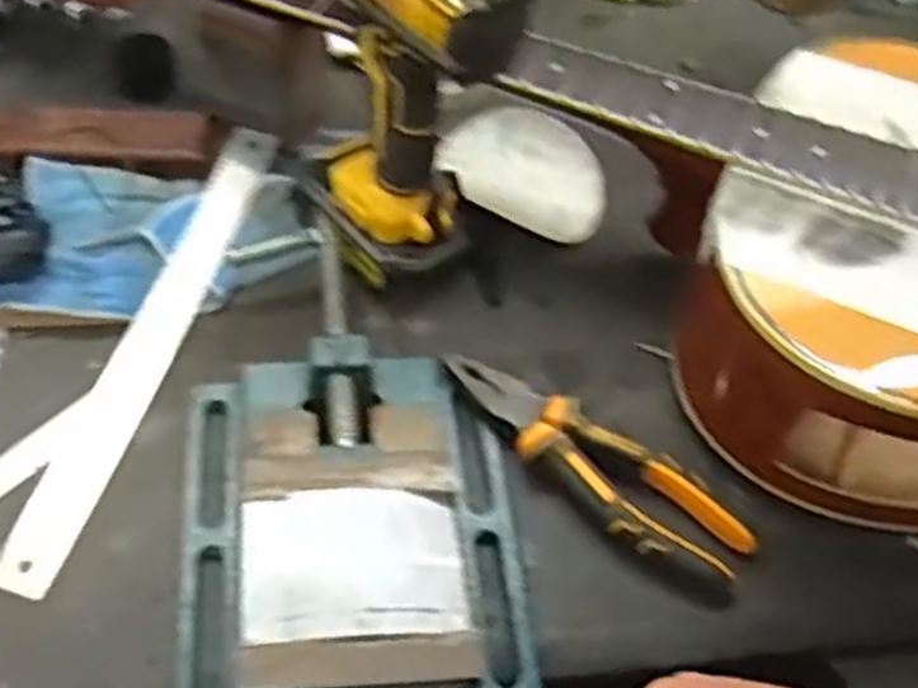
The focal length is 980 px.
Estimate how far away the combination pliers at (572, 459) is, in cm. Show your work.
Edge pixels: (444, 355), (748, 556)
Physical size across the line of sight ≈ 18.9 cm
Size in the image = √((748 − 444)² + (556 − 355)²) = 364 px
Distance = focal length × physical size ÷ size in the image = 980 × 18.9 ÷ 364 = 50.9 cm
